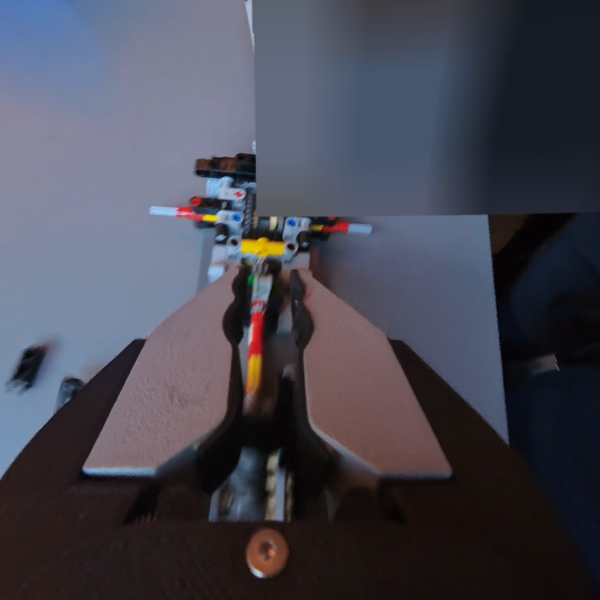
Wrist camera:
The distance between the lens and the spot at (x=194, y=446) is 6.6 centimeters.
From the camera, the spot at (x=445, y=325) is more distant than the spot at (x=459, y=411) by 15.2 centimeters.
Taking depth into account, the spot at (x=445, y=325) and the spot at (x=109, y=432) are 20.7 centimeters apart.
The image puts the spot at (x=109, y=432) at a depth of 6.7 centimeters.
Of the spot at (x=131, y=483) and the spot at (x=59, y=291), the one sitting further away is the spot at (x=59, y=291).
